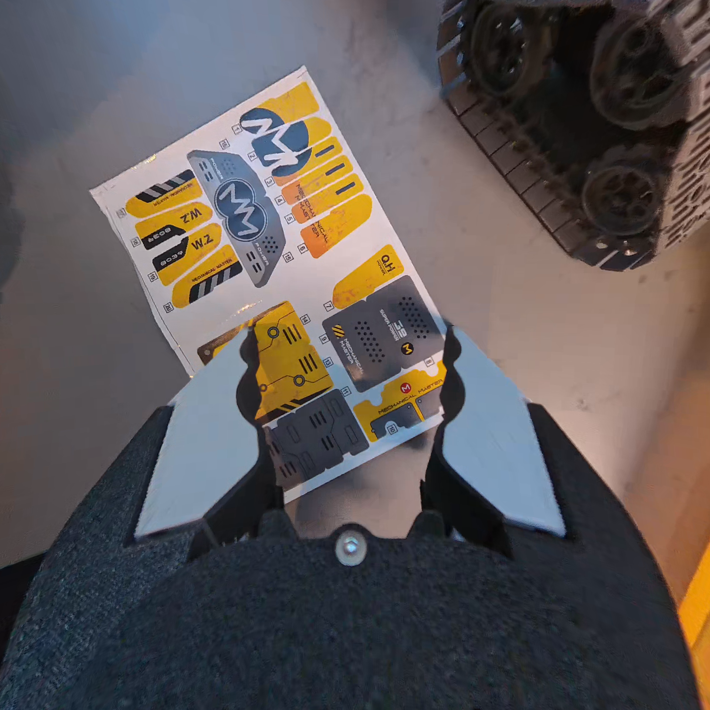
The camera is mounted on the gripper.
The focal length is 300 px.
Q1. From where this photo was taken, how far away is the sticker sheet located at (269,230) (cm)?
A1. 15.4 centimetres.

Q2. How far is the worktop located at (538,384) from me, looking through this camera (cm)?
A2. 14.9 centimetres.

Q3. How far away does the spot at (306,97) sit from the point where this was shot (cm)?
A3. 15.2 centimetres.

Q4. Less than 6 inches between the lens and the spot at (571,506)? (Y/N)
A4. Y.

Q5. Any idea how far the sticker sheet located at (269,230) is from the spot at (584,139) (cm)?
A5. 15.5 centimetres.

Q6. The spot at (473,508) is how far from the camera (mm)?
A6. 65 millimetres.

